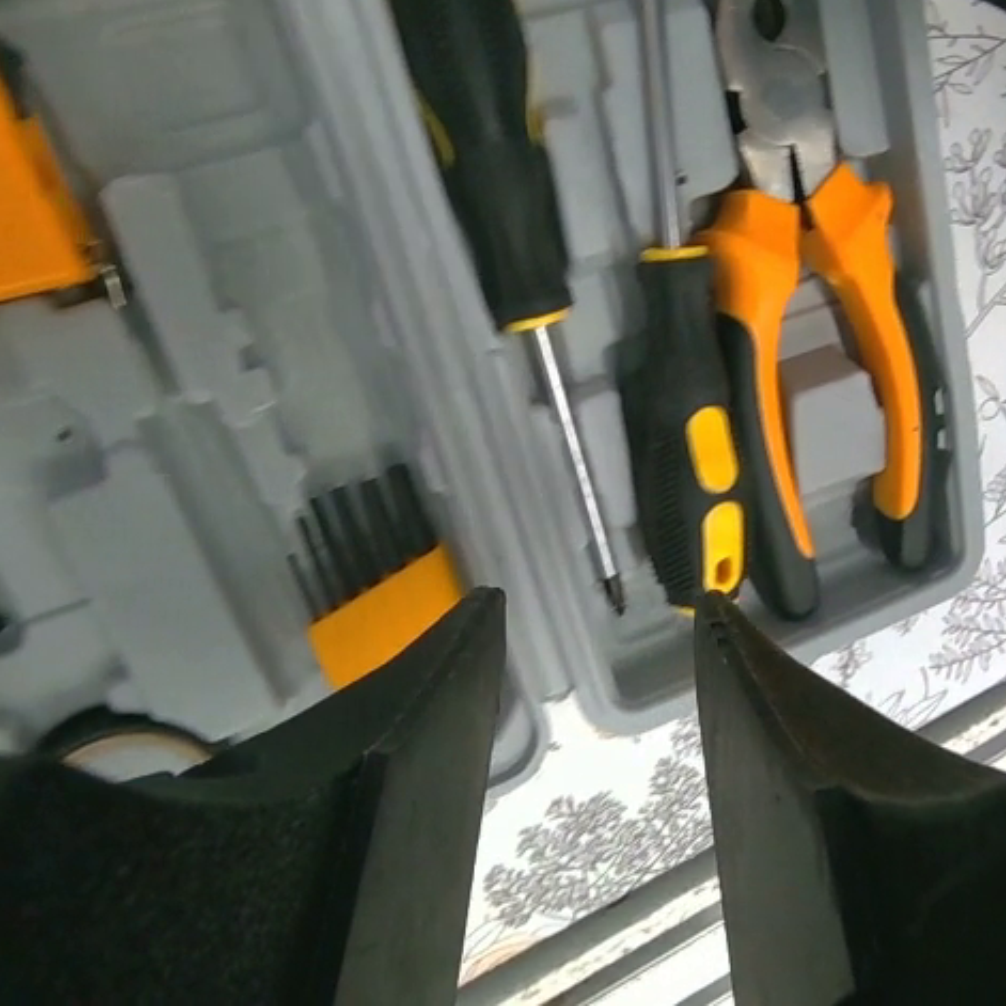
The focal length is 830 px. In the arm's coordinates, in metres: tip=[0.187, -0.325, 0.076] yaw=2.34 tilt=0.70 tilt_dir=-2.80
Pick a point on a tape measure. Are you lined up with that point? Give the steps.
Tape measure: pixel (9, 238)
Going straight down, the gripper lands at: (529, 535)
Error right in the image ≈ -0.092 m
Error up in the image ≈ 0.064 m
Image right, in the arm's axes = (cos(yaw), sin(yaw)) = (cos(2.34), sin(2.34)) = (-0.696, 0.718)
Image up, in the arm's axes = (-sin(yaw), cos(yaw)) = (-0.718, -0.696)
Move = error right × image right + error up × image up = -0.092 × (-0.696, 0.718) + 0.064 × (-0.718, -0.696) = (0.018, -0.111) m
Target = tip + move = (0.187, -0.325) + (0.018, -0.111) = (0.205, -0.436) m
Length of the move = √(0.018² + (-0.111)²) = 0.112 m
Lined up (within 0.02 m)? 0.112 ≥ 0.02, so no
